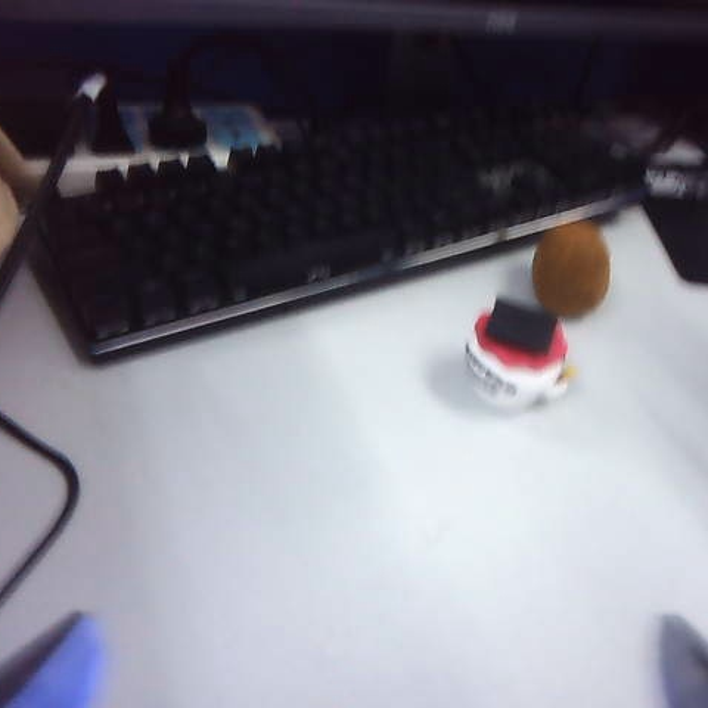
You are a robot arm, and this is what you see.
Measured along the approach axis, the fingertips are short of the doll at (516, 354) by two hundred thirty-six millimetres.
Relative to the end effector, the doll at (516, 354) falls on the right.
